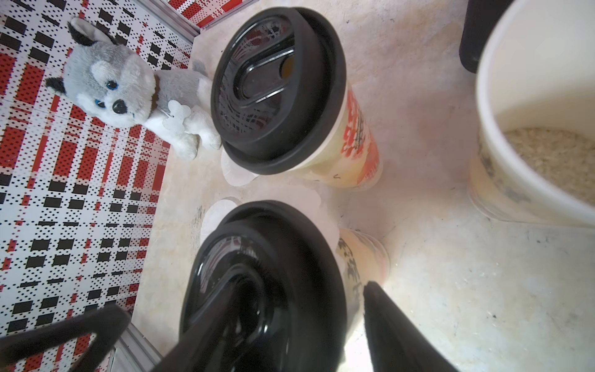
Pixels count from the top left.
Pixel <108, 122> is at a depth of 329 millimeters.
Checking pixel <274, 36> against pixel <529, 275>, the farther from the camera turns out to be pixel <529, 275>.
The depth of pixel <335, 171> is 151 millimeters.
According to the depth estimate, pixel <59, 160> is 426 millimeters from the camera.
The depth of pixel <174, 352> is 59 millimeters.
